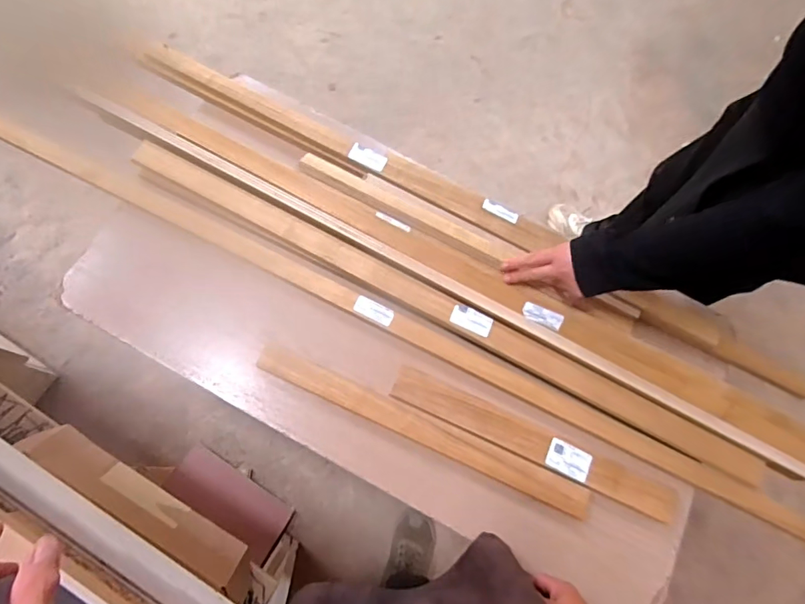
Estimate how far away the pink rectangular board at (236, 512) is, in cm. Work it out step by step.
Endpoints: (177, 465), (278, 541)
Physical size ≈ 30.8 cm
Size in the image = sqrt((278 - 177)^2 + (541 - 465)^2) = 126 px
Focal length ≈ 470 px
Distance from the camera = focal length * physical size / size in the image = 470 * 30.8 / 126 = 114.9 cm
